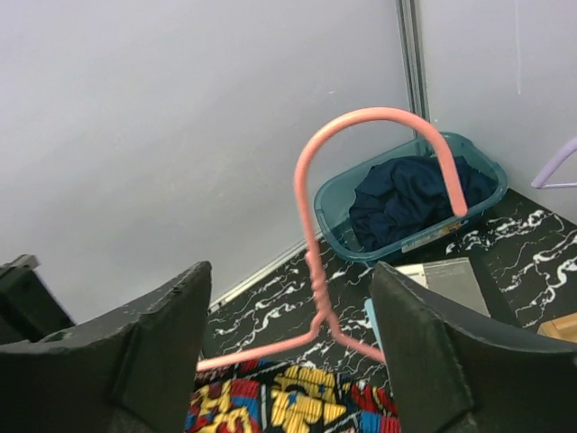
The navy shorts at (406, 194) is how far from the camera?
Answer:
The depth is 711 millimetres.
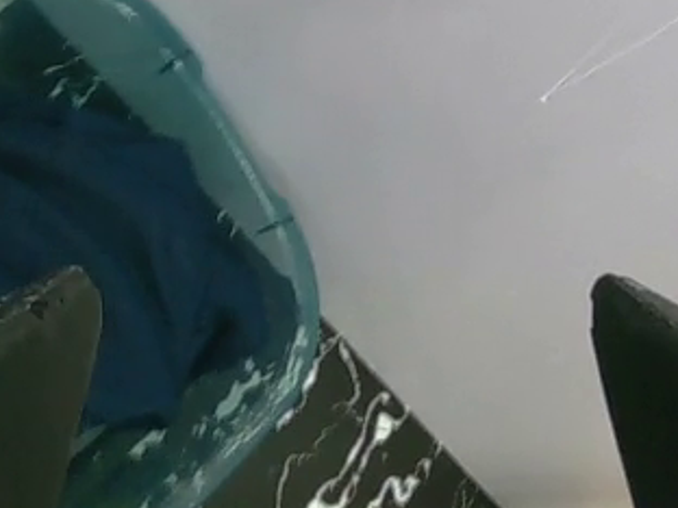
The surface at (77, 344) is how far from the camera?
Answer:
The depth is 139 millimetres.
